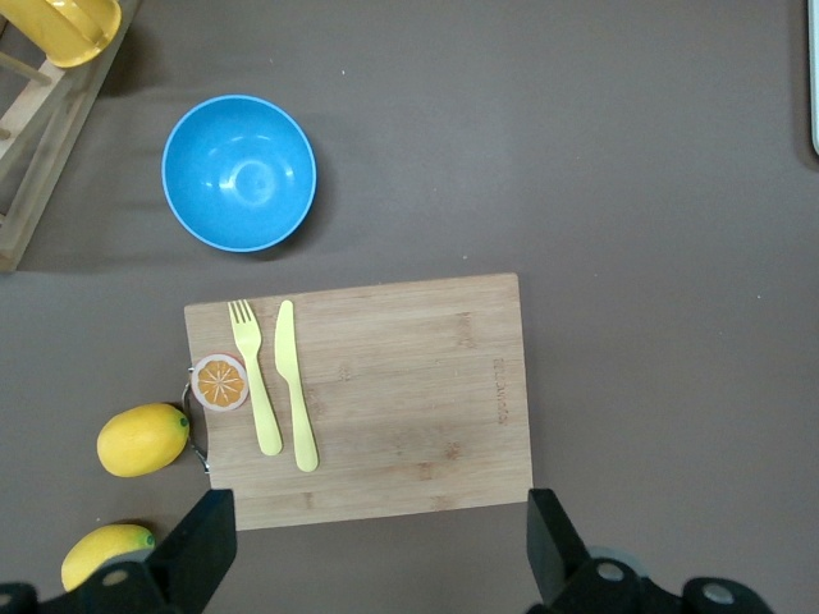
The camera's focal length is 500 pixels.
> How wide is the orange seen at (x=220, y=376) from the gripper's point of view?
about 5.4 centimeters
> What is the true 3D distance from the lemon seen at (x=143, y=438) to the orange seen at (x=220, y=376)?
about 8.5 centimeters
